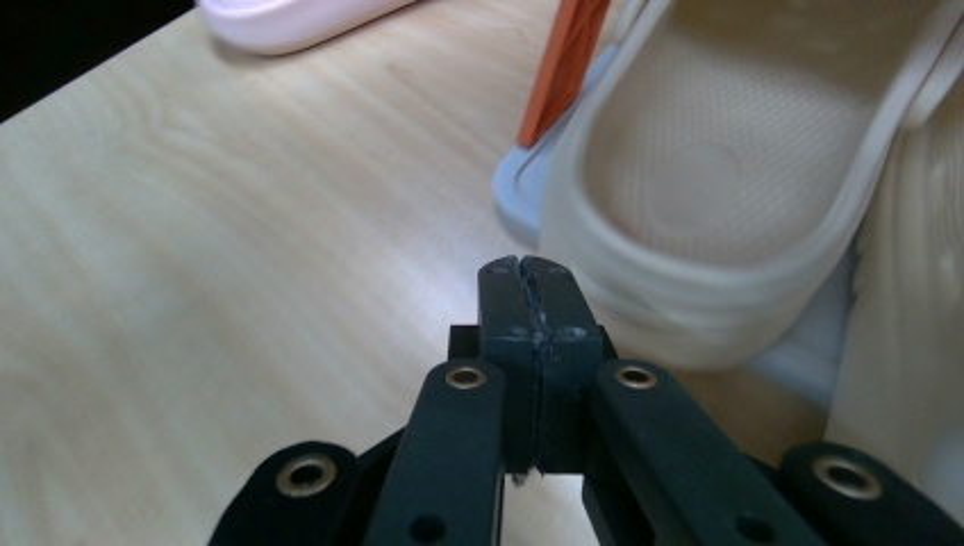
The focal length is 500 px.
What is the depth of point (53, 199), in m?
0.252
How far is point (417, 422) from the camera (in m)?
0.063
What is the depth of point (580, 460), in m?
0.080
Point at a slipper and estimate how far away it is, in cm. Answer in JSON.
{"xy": [721, 151], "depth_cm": 14.9}
